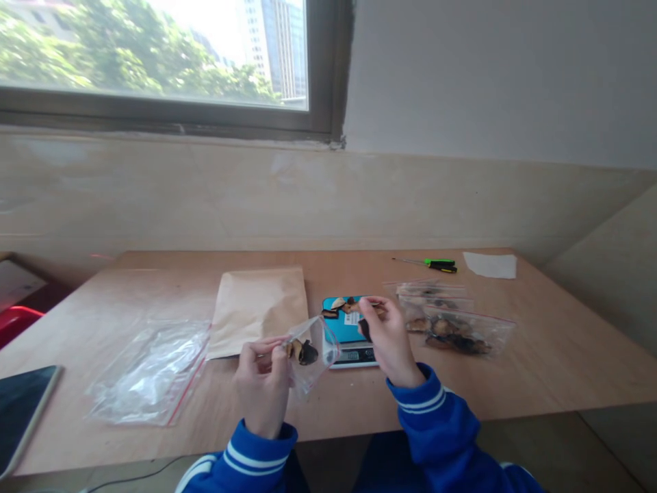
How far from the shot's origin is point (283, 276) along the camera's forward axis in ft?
1.72

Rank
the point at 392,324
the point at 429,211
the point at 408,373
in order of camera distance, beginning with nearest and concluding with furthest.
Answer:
the point at 408,373, the point at 392,324, the point at 429,211

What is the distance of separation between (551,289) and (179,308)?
94.1cm

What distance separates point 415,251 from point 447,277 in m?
0.15

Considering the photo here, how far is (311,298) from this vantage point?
20.61 inches

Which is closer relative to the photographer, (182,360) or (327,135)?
(182,360)

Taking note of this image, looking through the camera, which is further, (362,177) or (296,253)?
(296,253)

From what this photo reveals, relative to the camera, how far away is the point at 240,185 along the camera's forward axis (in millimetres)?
527

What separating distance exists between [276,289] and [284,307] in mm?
56

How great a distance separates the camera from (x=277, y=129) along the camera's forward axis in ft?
1.46

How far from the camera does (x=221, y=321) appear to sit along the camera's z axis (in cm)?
43.1

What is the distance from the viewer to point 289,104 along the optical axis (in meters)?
0.42

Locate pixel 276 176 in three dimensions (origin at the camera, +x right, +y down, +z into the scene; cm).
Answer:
(-11.6, -21.3, 51.2)

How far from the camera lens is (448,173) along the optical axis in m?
0.52

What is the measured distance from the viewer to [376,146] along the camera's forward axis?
0.47 meters

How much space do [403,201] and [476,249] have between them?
1.222 ft

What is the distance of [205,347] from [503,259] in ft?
2.76

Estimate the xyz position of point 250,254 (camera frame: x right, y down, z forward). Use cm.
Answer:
(-23.6, 3.5, 69.2)

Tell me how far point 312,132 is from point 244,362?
525mm

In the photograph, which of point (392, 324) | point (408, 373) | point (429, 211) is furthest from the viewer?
point (429, 211)

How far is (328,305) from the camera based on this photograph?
0.47m

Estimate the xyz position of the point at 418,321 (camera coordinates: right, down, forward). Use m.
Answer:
(0.198, 0.220, 0.464)

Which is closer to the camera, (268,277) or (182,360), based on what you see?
(182,360)
